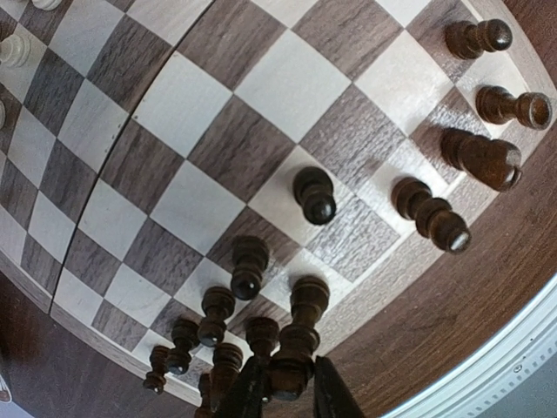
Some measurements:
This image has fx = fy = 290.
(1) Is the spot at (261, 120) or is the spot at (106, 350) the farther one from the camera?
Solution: the spot at (106, 350)
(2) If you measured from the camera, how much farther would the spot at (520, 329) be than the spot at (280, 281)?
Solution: 5.6cm
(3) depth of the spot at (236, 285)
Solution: 9.8cm
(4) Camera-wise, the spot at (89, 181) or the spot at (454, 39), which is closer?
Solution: the spot at (454, 39)
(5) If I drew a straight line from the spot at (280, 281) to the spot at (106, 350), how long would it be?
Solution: 12.7cm
